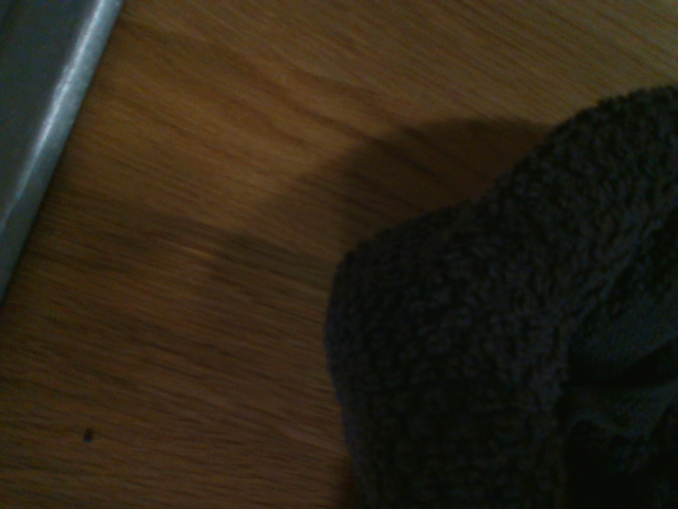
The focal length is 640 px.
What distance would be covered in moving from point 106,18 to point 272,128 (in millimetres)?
51

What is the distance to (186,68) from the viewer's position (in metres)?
0.170

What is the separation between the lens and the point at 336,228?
0.164 meters

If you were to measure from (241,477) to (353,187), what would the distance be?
7.7cm

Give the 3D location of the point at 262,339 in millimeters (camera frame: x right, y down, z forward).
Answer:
(-20, 23, 161)

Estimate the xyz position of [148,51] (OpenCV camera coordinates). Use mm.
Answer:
(-50, -52, 171)

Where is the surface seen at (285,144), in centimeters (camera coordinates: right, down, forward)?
(-1.4, -2.7, 16.7)

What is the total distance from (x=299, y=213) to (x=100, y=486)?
0.082 meters

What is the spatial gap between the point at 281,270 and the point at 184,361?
33mm

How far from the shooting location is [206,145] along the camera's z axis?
6.59 inches

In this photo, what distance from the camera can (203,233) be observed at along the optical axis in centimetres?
16.4

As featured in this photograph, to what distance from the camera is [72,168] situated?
0.167 metres

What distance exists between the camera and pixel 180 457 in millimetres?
158

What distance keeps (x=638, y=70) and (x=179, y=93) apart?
0.120 m

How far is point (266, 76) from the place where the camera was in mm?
170

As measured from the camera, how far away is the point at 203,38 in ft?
0.561

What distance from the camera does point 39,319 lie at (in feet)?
0.531
